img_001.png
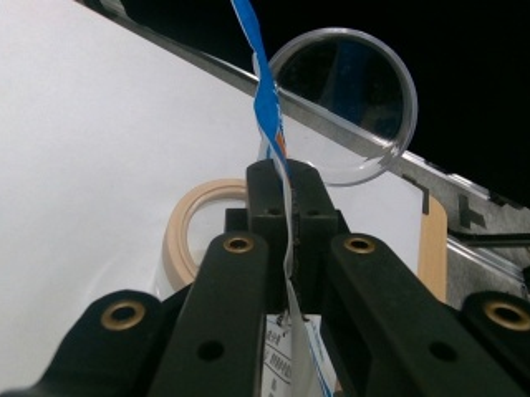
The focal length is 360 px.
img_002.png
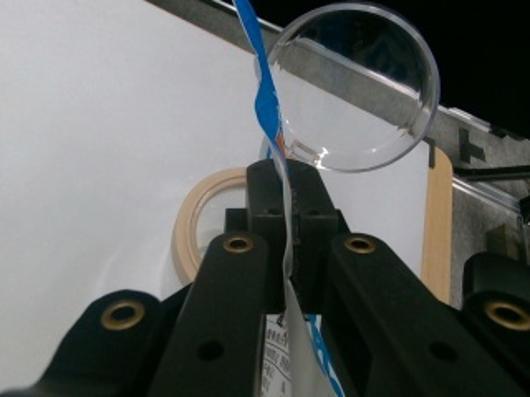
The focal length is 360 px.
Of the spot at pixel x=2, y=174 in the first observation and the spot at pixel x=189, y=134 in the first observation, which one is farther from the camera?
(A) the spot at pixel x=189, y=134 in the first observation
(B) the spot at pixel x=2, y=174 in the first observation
(A) the spot at pixel x=189, y=134 in the first observation
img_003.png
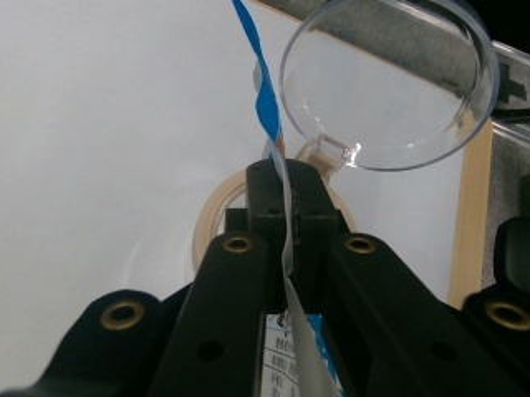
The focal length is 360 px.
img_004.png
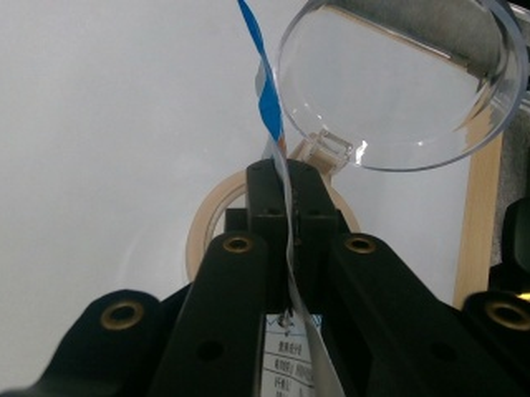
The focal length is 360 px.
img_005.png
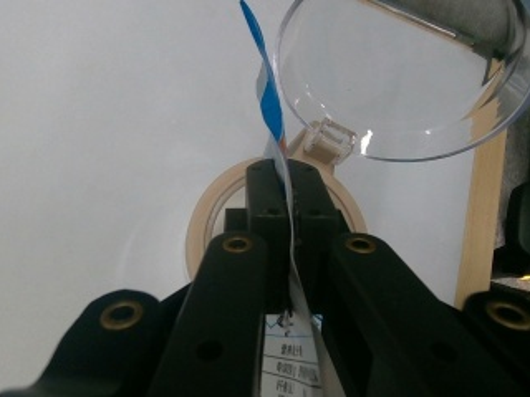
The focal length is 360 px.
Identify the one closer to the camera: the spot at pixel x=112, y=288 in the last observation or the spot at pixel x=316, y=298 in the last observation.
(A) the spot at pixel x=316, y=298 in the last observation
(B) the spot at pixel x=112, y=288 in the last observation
(A) the spot at pixel x=316, y=298 in the last observation
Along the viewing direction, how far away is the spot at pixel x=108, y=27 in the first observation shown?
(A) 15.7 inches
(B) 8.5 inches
(A) 15.7 inches
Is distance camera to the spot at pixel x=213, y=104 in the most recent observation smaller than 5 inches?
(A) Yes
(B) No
(B) No
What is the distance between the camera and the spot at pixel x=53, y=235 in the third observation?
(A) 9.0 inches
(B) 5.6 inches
(A) 9.0 inches
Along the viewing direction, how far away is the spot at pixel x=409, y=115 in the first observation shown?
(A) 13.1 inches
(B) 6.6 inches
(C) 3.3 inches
(B) 6.6 inches
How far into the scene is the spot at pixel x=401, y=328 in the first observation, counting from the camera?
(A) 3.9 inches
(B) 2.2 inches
(B) 2.2 inches
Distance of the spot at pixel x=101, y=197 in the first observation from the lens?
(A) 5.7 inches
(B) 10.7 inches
(B) 10.7 inches
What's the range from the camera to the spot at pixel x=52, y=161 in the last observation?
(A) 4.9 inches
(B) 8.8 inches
(B) 8.8 inches
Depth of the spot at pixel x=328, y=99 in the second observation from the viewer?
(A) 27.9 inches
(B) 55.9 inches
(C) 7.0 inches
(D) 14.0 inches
(C) 7.0 inches
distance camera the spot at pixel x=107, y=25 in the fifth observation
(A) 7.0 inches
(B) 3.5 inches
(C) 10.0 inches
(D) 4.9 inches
(C) 10.0 inches
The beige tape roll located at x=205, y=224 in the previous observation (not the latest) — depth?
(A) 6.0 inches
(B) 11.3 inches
(A) 6.0 inches
